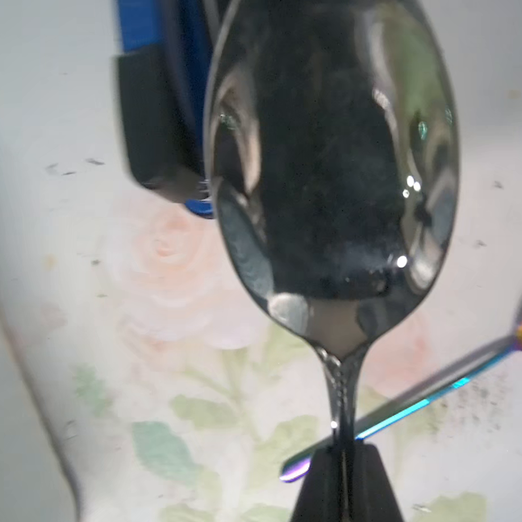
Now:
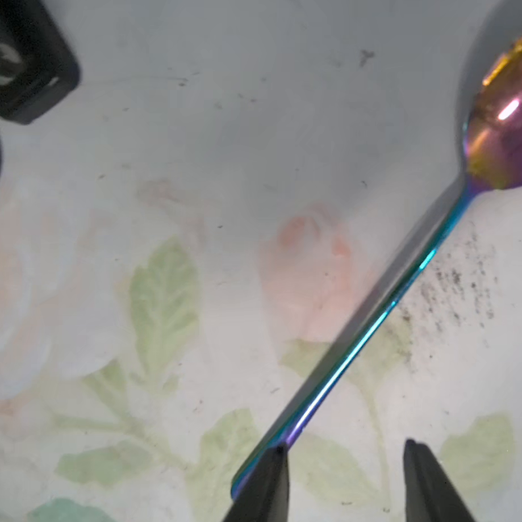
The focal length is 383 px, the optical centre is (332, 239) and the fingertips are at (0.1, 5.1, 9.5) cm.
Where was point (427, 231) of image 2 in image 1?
[477, 358]
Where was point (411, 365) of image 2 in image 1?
[435, 437]
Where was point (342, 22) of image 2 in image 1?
[473, 221]
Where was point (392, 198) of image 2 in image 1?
[463, 328]
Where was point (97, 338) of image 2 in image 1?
[242, 329]
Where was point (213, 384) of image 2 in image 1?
[302, 392]
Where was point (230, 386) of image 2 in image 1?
[312, 398]
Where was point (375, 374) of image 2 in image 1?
[409, 432]
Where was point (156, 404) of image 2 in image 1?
[258, 388]
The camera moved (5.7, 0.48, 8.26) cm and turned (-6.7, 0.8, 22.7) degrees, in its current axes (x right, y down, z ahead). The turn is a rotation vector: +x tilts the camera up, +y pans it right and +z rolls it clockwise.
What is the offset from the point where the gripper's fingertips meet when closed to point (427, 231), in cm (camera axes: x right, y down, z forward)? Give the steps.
In image 1: (477, 358)
Lens distortion: small
Without the rotation = (477, 358) rotated by (6.7, -0.8, -22.7) degrees = (493, 249)
Disparity in x = 493 - 427 = 66 px
Pixels from centre = 493 - 332 = 161 px
Depth = (focal length * move right - pixels from centre * move ahead) / disparity = (383 * 5.7 - 161 * 8.26) / 66 = (2183.1 - 1329.86) / 66 = 853.24 / 66 = 12.9 cm
Right of the camera = (x - centre x) * depth / focal length = (427 - 332) * 12.9 / 383 = 3.2 cm
Down from the camera = (y - centre y) * depth / focal length = (231 - 239) * 12.9 / 383 = -0.3 cm
Offset = (right, down, depth) - fingertips = (3.2, -0.3, 12.9) - (0.1, 5.1, 9.5) = (3.1, -5.4, 3.4) cm
If I closed now, would that point be between the fingertips? no
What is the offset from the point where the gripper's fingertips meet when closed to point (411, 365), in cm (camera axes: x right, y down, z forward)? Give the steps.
In image 1: (435, 437)
Lens distortion: small, but non-square pixels can throw off triangulation
Estimated depth ~ 14.9 cm
Right of the camera ~ 3.1 cm
Down from the camera ~ 4.6 cm
Offset = (right, down, depth) - fingertips = (3.1, 4.6, 14.9) - (0.1, 5.1, 9.5) = (3.0, -0.5, 5.4) cm
If I closed now, would that point be between the fingertips? no
